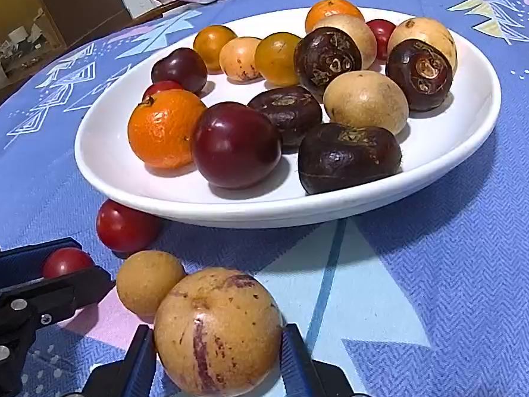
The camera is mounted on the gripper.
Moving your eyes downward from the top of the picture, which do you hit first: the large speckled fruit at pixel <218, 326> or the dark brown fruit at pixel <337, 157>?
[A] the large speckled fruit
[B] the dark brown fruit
B

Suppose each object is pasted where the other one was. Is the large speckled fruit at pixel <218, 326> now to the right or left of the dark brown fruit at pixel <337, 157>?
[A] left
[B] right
B

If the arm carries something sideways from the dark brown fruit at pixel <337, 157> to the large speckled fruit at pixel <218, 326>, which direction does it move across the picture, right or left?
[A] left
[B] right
A

